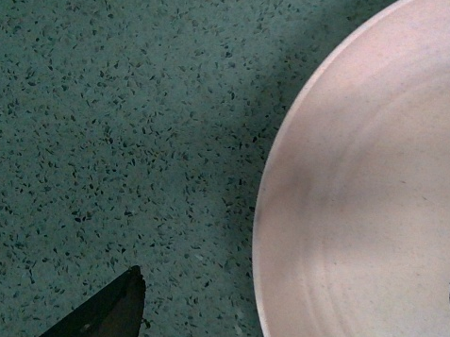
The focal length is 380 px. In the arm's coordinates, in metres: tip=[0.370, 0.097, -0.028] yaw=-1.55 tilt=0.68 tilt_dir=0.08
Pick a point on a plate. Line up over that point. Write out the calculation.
Plate: at (416, 165)
Spot straight below the gripper: (289, 274)
Error right in the picture ≈ 0.056 m
Error up in the picture ≈ 0.048 m
Picture right, in the arm's axes = (cos(yaw), sin(yaw)) = (cos(-1.55), sin(-1.55)) = (0.021, -1.000)
Picture up, in the arm's axes = (-sin(yaw), cos(yaw)) = (1.000, 0.021)
Move = error right * picture right + error up * picture up = 0.056 * (0.021, -1.000) + 0.048 * (1.000, 0.021) = (0.049, -0.055) m
New position = tip + move = (0.370, 0.097) + (0.049, -0.055) = (0.419, 0.042) m
Length of the move = sqrt(0.049^2 + (-0.055)^2) = 0.074 m
Lined up before moving (within 0.02 m)? 0.074 >= 0.02, so no
